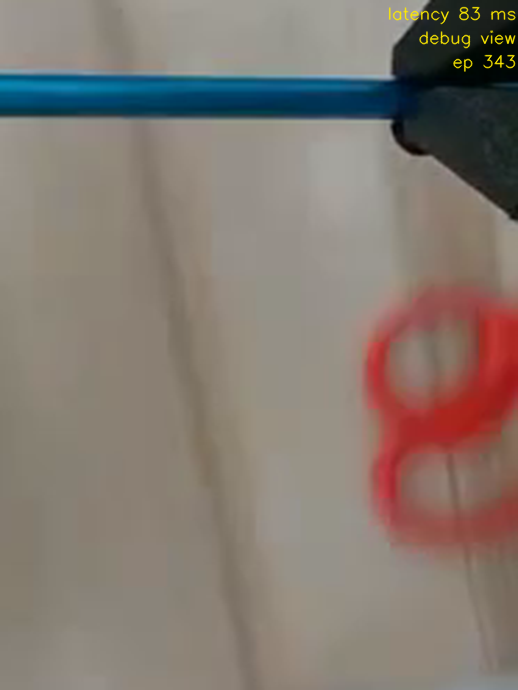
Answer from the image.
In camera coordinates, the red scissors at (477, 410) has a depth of 22.0cm.
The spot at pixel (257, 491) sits 21.6cm from the camera.
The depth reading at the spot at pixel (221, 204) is 21.2cm.
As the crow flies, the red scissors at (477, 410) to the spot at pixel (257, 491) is 5.5cm.
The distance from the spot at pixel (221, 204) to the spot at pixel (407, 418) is 6.7cm.
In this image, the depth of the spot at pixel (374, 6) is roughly 21.5cm.
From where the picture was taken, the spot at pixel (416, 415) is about 21.9cm away.
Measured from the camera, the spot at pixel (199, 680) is 21.6cm away.
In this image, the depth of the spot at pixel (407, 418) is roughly 21.9cm.
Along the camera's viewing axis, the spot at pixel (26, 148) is 20.4cm out.
